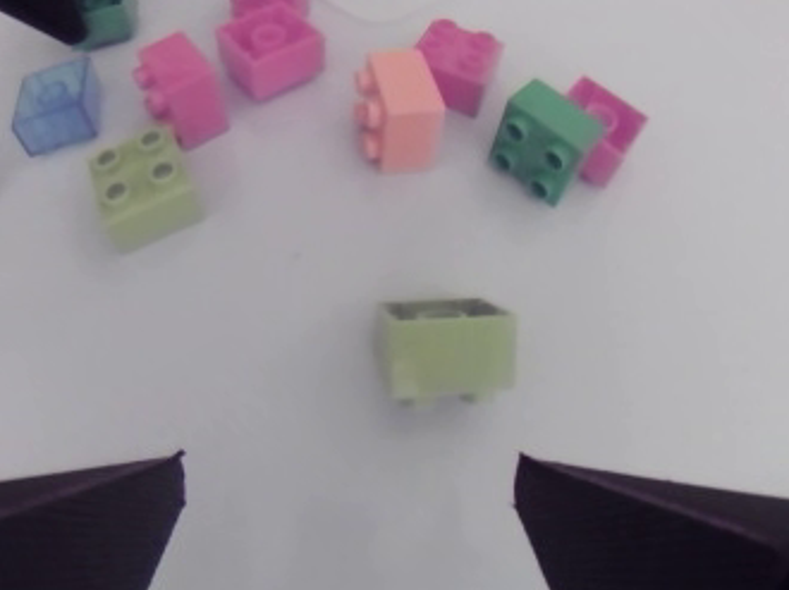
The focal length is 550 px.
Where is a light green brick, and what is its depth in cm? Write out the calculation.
Position in the image: (448, 347)
Edge pixels: (381, 351), (515, 351)
Size in pixels = 515 - 381 = 134 px
Physical size: about 3.2 cm
Depth = focal length * physical size / size in pixels = 550 * 3.2 / 134 = 13.1 cm
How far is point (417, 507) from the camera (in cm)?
14.4
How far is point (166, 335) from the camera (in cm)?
16.0
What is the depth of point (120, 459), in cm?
14.5
